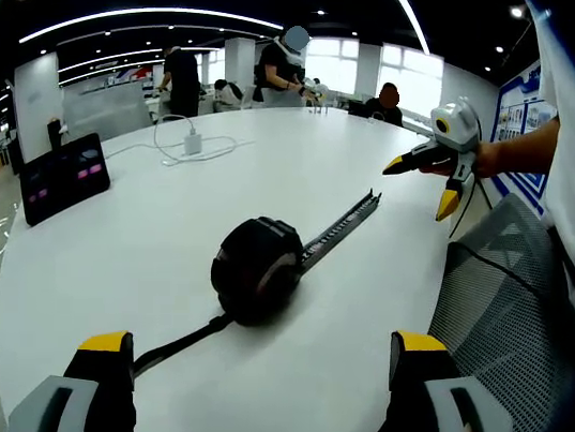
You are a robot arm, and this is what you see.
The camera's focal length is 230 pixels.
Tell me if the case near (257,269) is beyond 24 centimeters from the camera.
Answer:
No.
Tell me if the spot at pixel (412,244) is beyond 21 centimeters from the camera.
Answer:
Yes.
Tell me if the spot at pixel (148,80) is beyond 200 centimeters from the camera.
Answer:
Yes.
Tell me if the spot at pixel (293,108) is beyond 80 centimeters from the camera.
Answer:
Yes.
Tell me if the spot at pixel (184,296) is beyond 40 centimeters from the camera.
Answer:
No.
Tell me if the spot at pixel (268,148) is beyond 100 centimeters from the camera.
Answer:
No.
